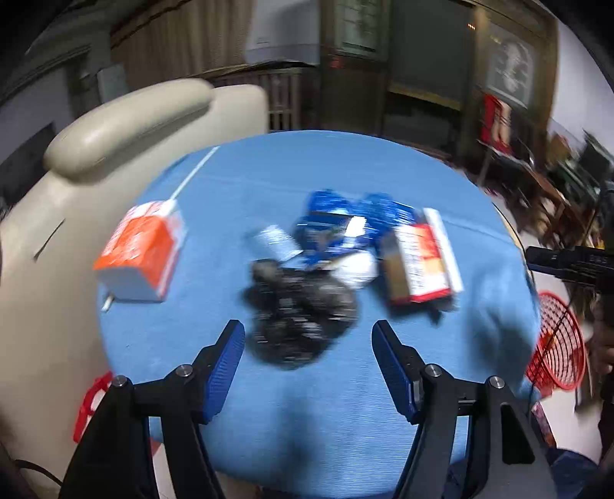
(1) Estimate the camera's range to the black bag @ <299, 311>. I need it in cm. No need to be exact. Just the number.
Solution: 20
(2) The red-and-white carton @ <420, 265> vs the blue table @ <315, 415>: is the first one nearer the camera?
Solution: no
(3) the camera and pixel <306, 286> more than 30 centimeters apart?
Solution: no
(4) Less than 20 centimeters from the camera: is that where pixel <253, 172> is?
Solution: no
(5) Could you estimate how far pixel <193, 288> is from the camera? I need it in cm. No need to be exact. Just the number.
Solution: 27
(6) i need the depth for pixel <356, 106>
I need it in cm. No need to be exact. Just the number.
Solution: 174
